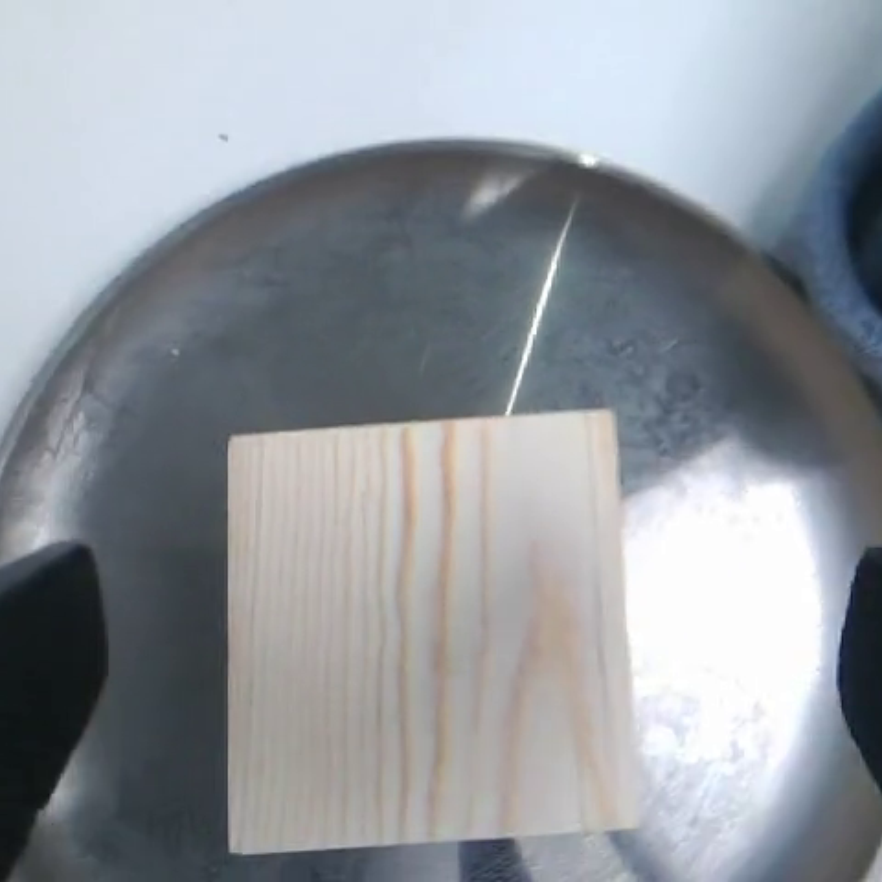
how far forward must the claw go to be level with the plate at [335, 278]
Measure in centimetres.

16.7 centimetres

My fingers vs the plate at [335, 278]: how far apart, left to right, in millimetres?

left 38 millimetres

